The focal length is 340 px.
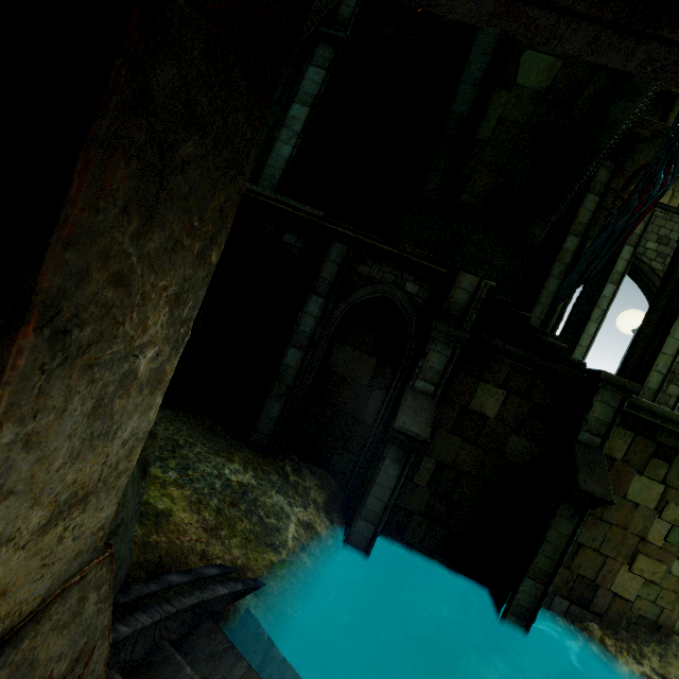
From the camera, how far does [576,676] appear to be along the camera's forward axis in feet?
21.0

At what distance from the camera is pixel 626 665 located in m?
6.79

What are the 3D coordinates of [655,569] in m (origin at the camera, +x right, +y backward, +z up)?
(6.72, -7.23, -4.89)

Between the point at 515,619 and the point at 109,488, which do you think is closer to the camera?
the point at 109,488

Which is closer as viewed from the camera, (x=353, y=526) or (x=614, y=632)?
(x=353, y=526)

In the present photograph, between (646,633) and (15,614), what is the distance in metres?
11.2

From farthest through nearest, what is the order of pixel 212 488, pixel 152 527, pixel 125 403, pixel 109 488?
pixel 212 488 > pixel 152 527 > pixel 109 488 > pixel 125 403

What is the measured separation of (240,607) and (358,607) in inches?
92.8

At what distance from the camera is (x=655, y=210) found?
12.5m

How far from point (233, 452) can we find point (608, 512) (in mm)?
8168

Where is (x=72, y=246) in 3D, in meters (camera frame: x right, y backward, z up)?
(-0.56, -0.72, 0.20)

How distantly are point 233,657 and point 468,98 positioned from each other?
1126cm

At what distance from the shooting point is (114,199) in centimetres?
76

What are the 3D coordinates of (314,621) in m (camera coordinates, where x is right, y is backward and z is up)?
(-0.38, -5.23, -4.34)

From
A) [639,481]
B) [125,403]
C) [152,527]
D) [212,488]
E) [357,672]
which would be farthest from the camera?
[639,481]

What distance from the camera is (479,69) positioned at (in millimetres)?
7742

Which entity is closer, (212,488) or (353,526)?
(212,488)

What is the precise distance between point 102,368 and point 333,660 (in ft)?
19.9

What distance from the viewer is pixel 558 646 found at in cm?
686

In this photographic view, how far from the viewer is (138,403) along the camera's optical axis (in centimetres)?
117

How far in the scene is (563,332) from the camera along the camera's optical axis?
13.3 meters

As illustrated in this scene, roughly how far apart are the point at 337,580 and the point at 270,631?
180 centimetres

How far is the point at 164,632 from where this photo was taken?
347 cm
